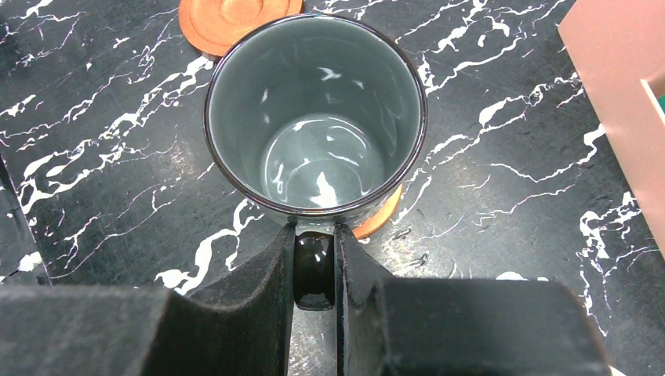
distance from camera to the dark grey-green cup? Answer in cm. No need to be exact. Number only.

18

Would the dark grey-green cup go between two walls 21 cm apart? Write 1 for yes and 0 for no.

1

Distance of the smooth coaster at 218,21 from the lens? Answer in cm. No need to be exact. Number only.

29

